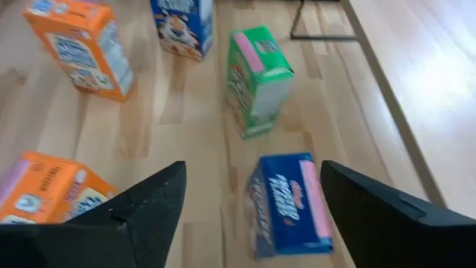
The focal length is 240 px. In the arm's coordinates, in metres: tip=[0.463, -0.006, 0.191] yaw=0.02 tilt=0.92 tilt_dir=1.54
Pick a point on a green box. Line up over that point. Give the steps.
Green box: at (260, 74)
Where the gripper would land: (235, 238)
Offset right in the picture: about 0.014 m
Offset up in the picture: about 0.122 m
Picture right, in the arm's axes = (cos(yaw), sin(yaw)) = (cos(0.02), sin(0.02)) = (1.000, 0.020)
Picture up, in the arm's axes = (-sin(yaw), cos(yaw)) = (-0.020, 1.000)
Move = offset right * picture right + offset up * picture up = 0.014 * (1.000, 0.020) + 0.122 * (-0.020, 1.000) = (0.012, 0.122) m
Goal = tip + move = (0.463, -0.006) + (0.012, 0.122) = (0.475, 0.116) m
Length of the move = sqrt(0.012^2 + 0.122^2) = 0.123 m
Lined up to begin with (within 0.02 m)? 0.123 >= 0.02, so no
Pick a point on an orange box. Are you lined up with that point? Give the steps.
Orange box: at (71, 23)
Where the gripper would land: (235, 238)
Offset right in the picture: about -0.170 m
Offset up in the picture: about 0.171 m
Picture right, in the arm's axes = (cos(yaw), sin(yaw)) = (cos(0.02), sin(0.02)) = (1.000, 0.020)
Picture up, in the arm's axes = (-sin(yaw), cos(yaw)) = (-0.020, 1.000)
Move = offset right * picture right + offset up * picture up = -0.170 * (1.000, 0.020) + 0.171 * (-0.020, 1.000) = (-0.173, 0.168) m
Goal = tip + move = (0.463, -0.006) + (-0.173, 0.168) = (0.290, 0.162) m
Length of the move = sqrt((-0.173)^2 + 0.168^2) = 0.241 m
Lined up (within 0.02 m)? 0.241 >= 0.02, so no
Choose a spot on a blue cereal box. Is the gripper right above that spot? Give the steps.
Blue cereal box: at (286, 211)
Where the gripper would land: (235, 238)
Offset right in the picture: about 0.028 m
Offset up in the picture: about -0.001 m
Picture right, in the arm's axes = (cos(yaw), sin(yaw)) = (cos(0.02), sin(0.02)) = (1.000, 0.020)
Picture up, in the arm's axes = (-sin(yaw), cos(yaw)) = (-0.020, 1.000)
Move = offset right * picture right + offset up * picture up = 0.028 * (1.000, 0.020) + (-0.001) * (-0.020, 1.000) = (0.028, 0.000) m
Goal = tip + move = (0.463, -0.006) + (0.028, 0.000) = (0.491, -0.006) m
Length of the move = sqrt(0.028^2 + 0.000^2) = 0.028 m
Lined up (within 0.02 m)? 0.028 >= 0.02, so no
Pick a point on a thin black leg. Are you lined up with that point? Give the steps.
Thin black leg: at (323, 37)
Where the gripper would land: (235, 238)
Offset right in the picture: about 0.158 m
Offset up in the picture: about 0.340 m
Picture right, in the arm's axes = (cos(yaw), sin(yaw)) = (cos(0.02), sin(0.02)) = (1.000, 0.020)
Picture up, in the arm's axes = (-sin(yaw), cos(yaw)) = (-0.020, 1.000)
Move = offset right * picture right + offset up * picture up = 0.158 * (1.000, 0.020) + 0.340 * (-0.020, 1.000) = (0.151, 0.343) m
Goal = tip + move = (0.463, -0.006) + (0.151, 0.343) = (0.614, 0.337) m
Length of the move = sqrt(0.151^2 + 0.343^2) = 0.375 m
Lined up (within 0.02 m)? 0.375 >= 0.02, so no
